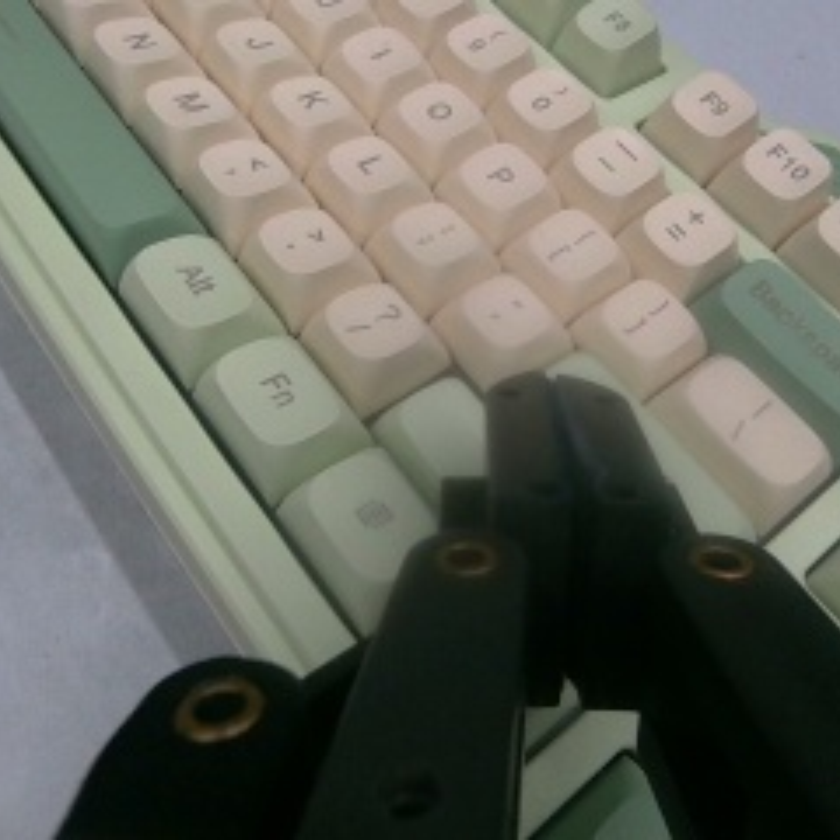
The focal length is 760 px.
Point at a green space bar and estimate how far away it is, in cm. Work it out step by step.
Pixel: (113, 197)
Edges: (11, 150), (96, 89)
Apparent span = √((96 - 11)² + (150 - 89)²) = 105 px
Actual span ≈ 1.8 cm
Distance = focal length · actual span / apparent span = 760 · 1.8 / 105 = 13.0 cm
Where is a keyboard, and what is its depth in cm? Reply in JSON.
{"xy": [334, 208], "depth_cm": 13.2}
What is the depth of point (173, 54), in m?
0.140
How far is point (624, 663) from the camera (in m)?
0.079
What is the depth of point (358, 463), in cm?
10.5
